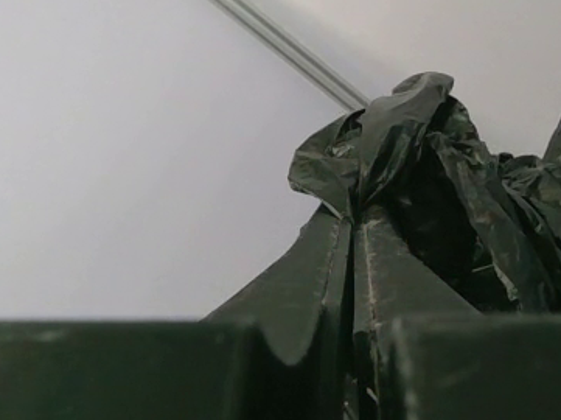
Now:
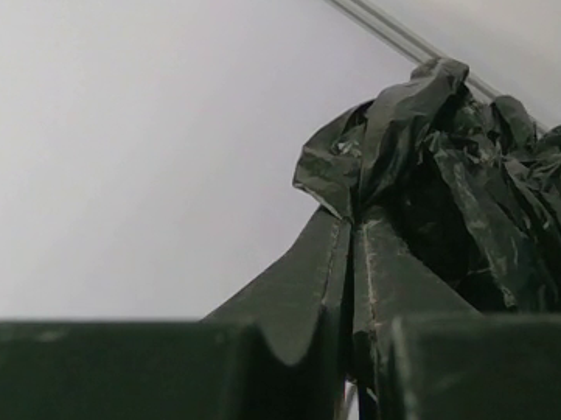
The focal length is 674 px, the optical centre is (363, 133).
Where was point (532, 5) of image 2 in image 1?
[450, 60]
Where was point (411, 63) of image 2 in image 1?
[336, 102]
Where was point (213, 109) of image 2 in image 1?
[151, 136]
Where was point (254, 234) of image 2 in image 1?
[184, 257]
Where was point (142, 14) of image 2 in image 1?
[85, 40]
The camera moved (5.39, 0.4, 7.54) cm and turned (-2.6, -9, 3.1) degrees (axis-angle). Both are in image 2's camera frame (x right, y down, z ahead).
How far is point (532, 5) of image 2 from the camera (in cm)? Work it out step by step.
In image 1: (450, 60)
Lens distortion: small
With the camera's turn undone = (450, 60) rotated by (2.6, 9, -3.1) degrees = (557, 18)
Parallax in x = 557 - 532 = 25 px
Pixels from centre = 557 - 363 = 194 px
Depth = (focal length · move right - pixels from centre · move ahead) / parallax = (674 · 5.39 - 194 · 7.54) / 25 = (3632.86 - 1462.76) / 25 = 2170.1 / 25 = 86.8 cm
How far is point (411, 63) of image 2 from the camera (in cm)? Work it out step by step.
In image 1: (336, 102)
Lens distortion: small
With the camera's turn undone = (336, 102) rotated by (2.6, 9, -3.1) degrees = (440, 70)
Parallax in x = 440 - 411 = 29 px
Pixels from centre = 440 - 363 = 77 px
Depth = (focal length · move right - pixels from centre · move ahead) / parallax = (674 · 5.39 - 77 · 7.54) / 29 = (3632.86 - 580.58) / 29 = 3052.28 / 29 = 105.3 cm
